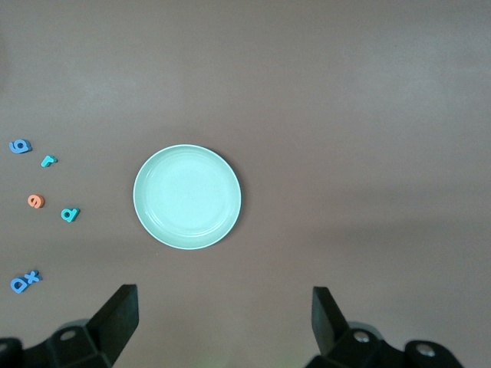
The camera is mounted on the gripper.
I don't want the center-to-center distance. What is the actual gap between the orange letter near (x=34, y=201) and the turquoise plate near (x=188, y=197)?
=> 190mm
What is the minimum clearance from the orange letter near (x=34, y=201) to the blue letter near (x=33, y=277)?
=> 137mm
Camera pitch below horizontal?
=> 79°
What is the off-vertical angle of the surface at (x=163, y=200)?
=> 88°
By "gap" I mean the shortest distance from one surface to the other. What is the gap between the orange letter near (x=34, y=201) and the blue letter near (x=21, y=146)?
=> 84mm
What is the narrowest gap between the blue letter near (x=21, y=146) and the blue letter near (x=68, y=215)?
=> 127mm
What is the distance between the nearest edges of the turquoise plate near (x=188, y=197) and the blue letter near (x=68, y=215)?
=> 121mm
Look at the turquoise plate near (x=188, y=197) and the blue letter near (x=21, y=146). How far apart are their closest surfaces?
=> 210mm
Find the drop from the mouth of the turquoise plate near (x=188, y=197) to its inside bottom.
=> 20mm
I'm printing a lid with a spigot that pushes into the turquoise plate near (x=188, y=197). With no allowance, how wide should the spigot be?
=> 188mm
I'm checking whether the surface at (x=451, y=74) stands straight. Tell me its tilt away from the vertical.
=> 90°
